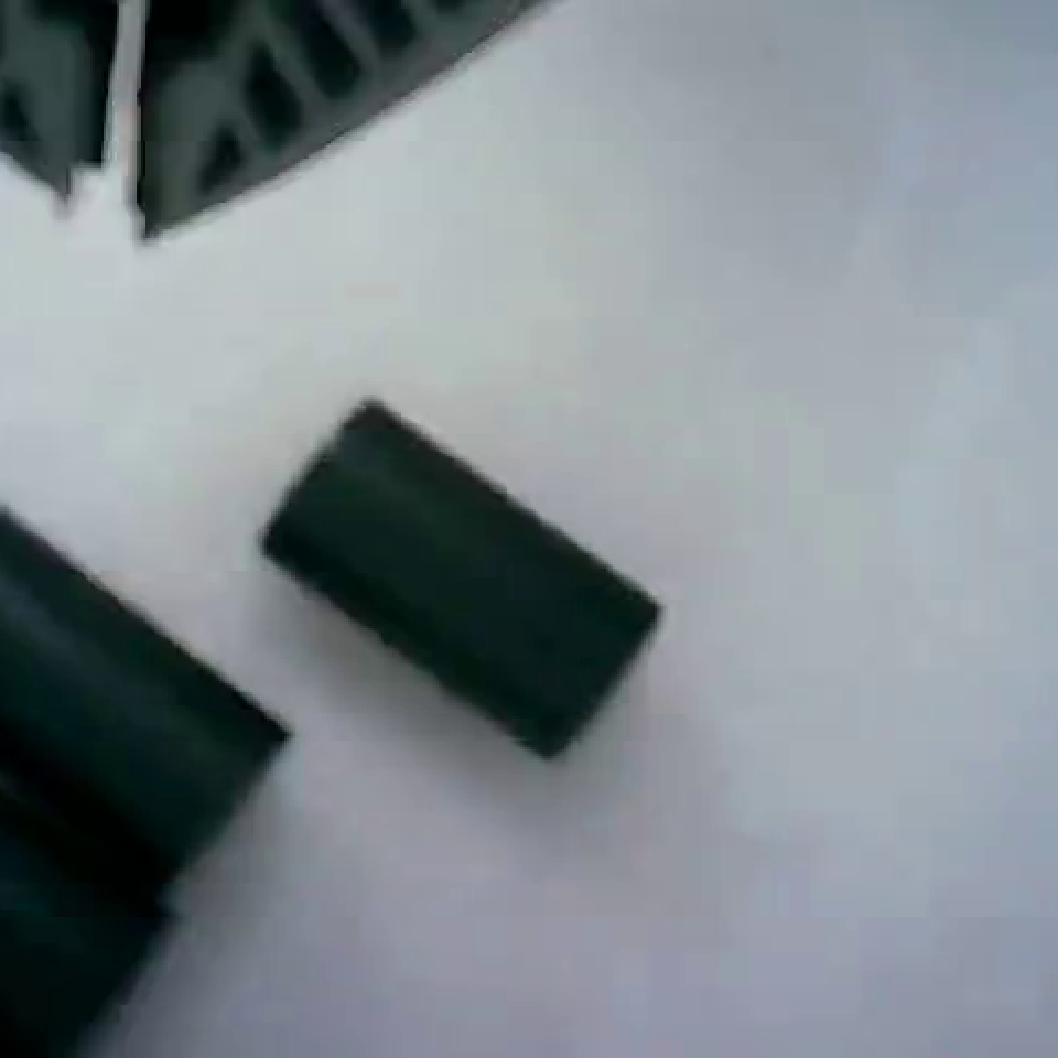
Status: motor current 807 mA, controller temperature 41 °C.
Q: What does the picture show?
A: A blurry view of a short, dark cylindrical or block-like object lying on a pale surface, with dark gripper-like parts at the left and a dark slotted object at the top left.
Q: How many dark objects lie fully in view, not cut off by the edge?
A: Just one.
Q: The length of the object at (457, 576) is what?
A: 7.1 cm
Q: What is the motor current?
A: The motor current is 807 mA.
